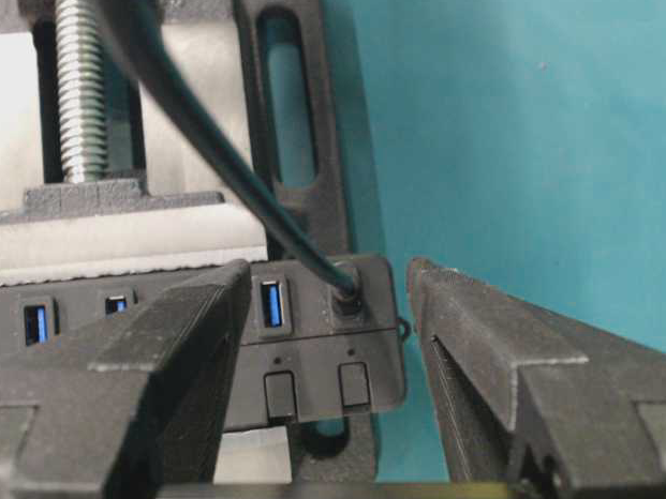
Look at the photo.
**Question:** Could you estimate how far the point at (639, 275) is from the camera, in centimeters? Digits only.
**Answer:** 26.3

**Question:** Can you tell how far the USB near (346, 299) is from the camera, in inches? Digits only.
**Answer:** 7.3

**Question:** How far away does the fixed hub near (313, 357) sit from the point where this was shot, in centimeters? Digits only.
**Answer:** 19.1

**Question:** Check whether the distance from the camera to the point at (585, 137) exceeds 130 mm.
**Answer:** yes

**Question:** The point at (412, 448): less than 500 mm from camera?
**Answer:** yes

